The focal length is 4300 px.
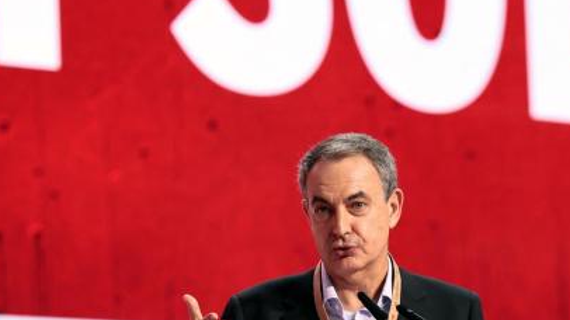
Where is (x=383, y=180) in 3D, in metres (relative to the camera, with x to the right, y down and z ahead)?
(0.18, 0.04, 7.95)

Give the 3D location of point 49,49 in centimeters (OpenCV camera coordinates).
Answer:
(-52, -24, 949)

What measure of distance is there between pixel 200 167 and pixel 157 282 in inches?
13.4

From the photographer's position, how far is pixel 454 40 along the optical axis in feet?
35.1

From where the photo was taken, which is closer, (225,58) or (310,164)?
(310,164)

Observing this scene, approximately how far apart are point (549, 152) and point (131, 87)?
156 centimetres

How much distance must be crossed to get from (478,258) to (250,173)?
84 cm

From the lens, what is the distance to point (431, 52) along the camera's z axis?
10637 mm

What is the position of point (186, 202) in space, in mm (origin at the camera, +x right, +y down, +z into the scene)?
(-224, 97, 9746)

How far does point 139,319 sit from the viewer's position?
953cm

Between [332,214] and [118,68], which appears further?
[118,68]

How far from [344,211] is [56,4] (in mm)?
1921

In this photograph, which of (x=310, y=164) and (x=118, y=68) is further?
(x=118, y=68)

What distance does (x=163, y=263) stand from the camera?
9645 mm

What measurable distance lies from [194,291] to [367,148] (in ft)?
6.09

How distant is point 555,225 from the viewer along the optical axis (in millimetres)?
10804

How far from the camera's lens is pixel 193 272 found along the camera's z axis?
31.9 feet

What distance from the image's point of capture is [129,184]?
9599mm

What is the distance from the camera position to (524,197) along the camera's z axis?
35.2ft

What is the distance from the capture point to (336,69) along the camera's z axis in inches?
406

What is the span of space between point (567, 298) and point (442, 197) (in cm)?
52
